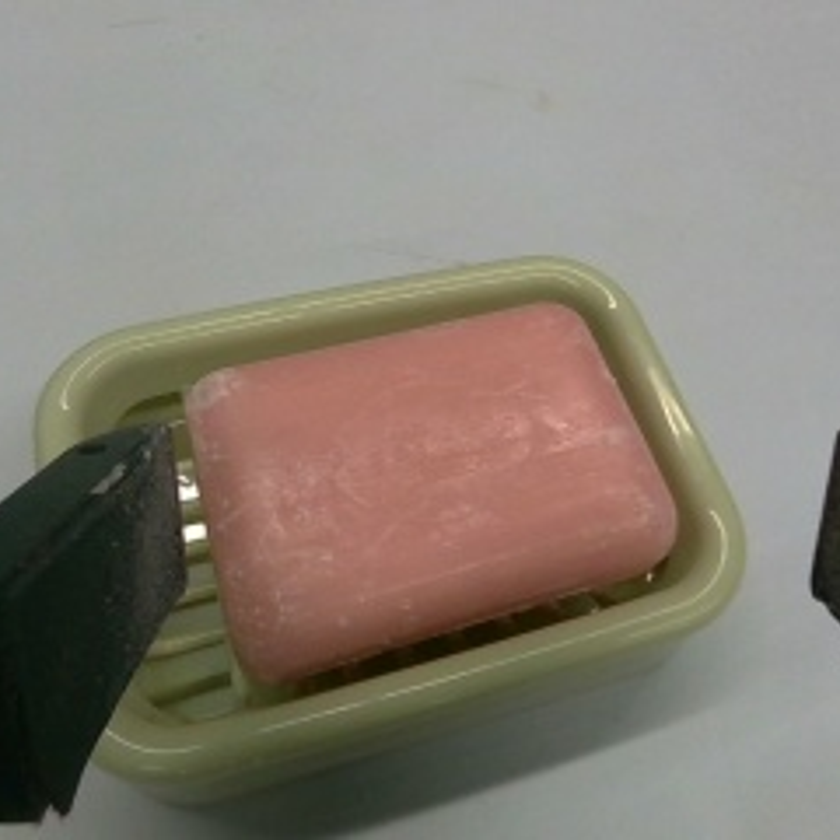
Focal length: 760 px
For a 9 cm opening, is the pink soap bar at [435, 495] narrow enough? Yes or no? yes
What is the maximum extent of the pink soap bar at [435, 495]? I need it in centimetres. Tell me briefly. Roughly 7.3 cm.
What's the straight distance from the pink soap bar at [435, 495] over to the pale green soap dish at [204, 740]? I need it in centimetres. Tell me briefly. About 5.1 cm, straight-line.
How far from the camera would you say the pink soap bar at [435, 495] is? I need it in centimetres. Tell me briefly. Somewhere near 12.3 cm.
